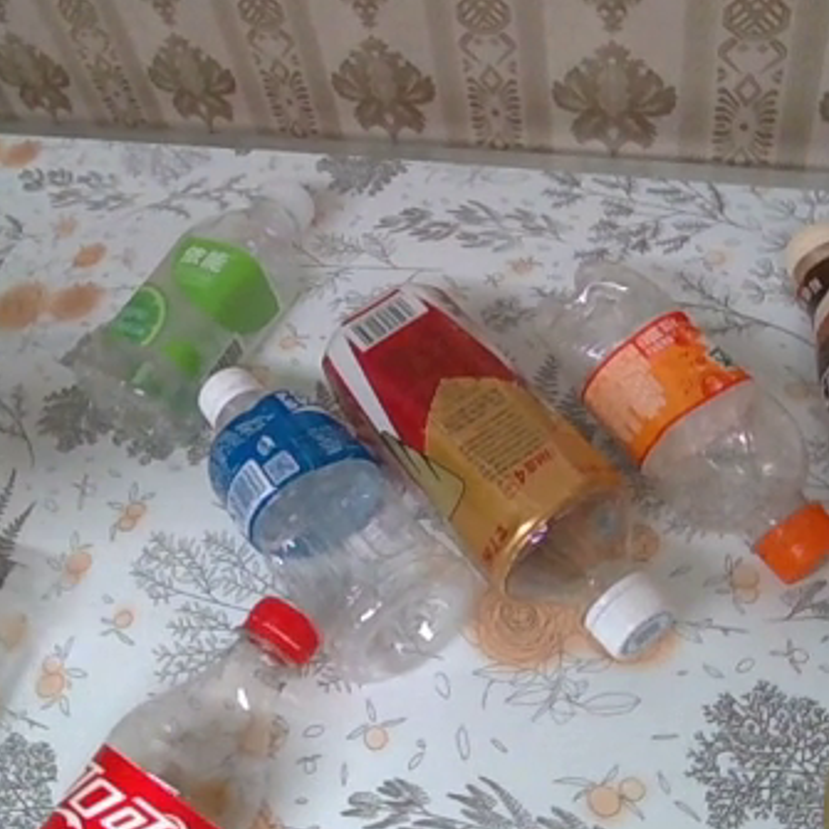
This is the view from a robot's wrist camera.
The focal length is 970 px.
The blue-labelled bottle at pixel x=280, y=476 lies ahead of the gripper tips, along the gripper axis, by 276 millimetres.
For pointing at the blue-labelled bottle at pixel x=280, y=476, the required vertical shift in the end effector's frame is down.
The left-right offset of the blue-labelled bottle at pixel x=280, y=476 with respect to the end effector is 22 millimetres left.
